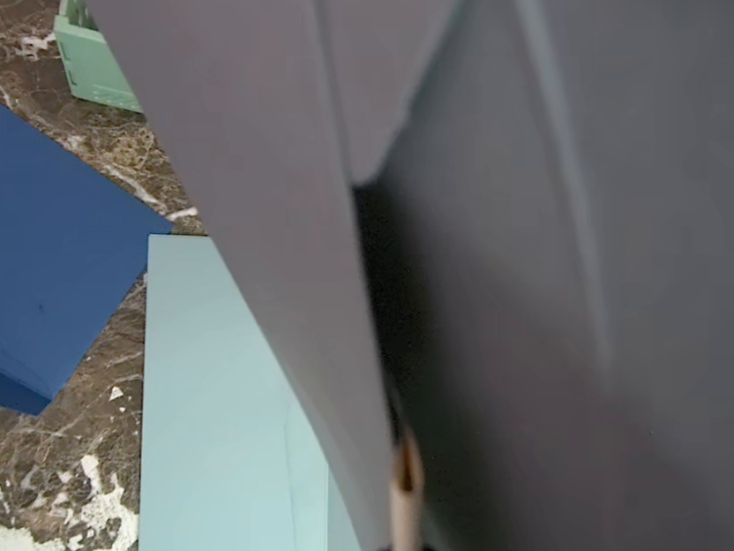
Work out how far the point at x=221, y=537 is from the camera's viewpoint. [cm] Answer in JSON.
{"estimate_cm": 36.6}
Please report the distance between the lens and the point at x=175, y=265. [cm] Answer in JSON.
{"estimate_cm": 36.1}
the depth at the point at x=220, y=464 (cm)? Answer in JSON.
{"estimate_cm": 36.8}
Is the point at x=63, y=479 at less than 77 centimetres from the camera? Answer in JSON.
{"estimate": true}
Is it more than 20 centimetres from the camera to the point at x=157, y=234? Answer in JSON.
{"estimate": true}
